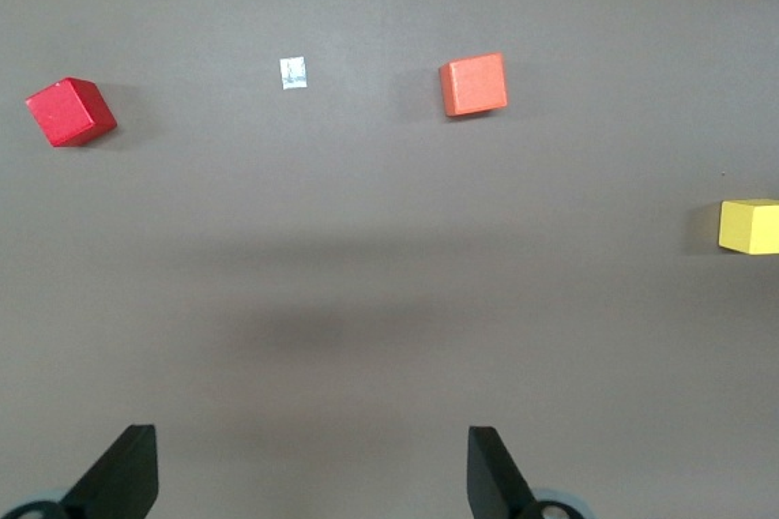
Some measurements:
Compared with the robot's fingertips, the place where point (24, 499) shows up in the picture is lower.
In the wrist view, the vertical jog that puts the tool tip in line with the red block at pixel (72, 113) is 15.0 centimetres up.
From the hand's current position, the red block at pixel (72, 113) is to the left.
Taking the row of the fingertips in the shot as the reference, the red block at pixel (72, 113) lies above it.
